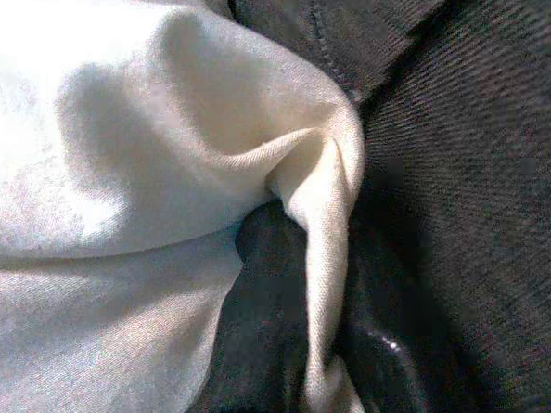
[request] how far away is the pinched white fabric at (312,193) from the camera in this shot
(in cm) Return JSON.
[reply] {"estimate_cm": 6.7}
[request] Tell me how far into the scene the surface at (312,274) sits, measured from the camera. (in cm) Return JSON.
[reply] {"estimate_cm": 6.1}
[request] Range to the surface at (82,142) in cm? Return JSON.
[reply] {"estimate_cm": 6.1}
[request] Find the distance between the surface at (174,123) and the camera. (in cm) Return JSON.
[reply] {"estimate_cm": 6.3}
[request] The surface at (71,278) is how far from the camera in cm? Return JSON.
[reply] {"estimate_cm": 7.7}
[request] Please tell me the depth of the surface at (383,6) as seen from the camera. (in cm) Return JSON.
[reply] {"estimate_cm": 6.6}
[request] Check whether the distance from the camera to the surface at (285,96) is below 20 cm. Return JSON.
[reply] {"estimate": true}
